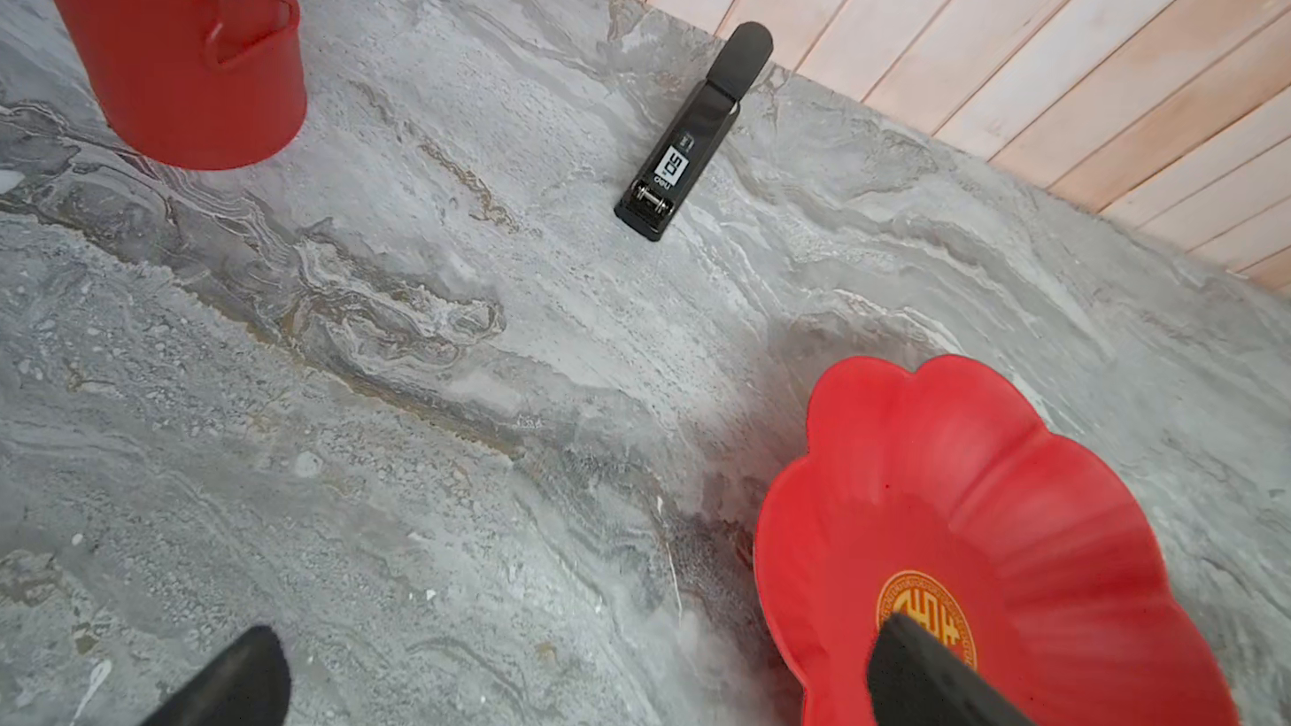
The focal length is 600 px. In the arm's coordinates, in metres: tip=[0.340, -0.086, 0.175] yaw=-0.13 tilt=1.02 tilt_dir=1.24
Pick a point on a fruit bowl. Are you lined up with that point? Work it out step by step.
Fruit bowl: pixel (939, 513)
Going straight down, the gripper lands at: (439, 674)
Gap right in the image ≈ 0.269 m
Gap up in the image ≈ 0.071 m
Image right, in the arm's axes = (cos(yaw), sin(yaw)) = (cos(-0.13), sin(-0.13)) = (0.992, -0.130)
Image up, in the arm's axes = (-sin(yaw), cos(yaw)) = (0.130, 0.992)
Move = gap right × image right + gap up × image up = 0.269 × (0.992, -0.130) + 0.071 × (0.130, 0.992) = (0.276, 0.035) m
Target = tip + move = (0.340, -0.086) + (0.276, 0.035) = (0.616, -0.051) m
Length of the move = √(0.276² + 0.035²) = 0.278 m
Lined up (within 0.02 m)? 0.278 ≥ 0.02, so no
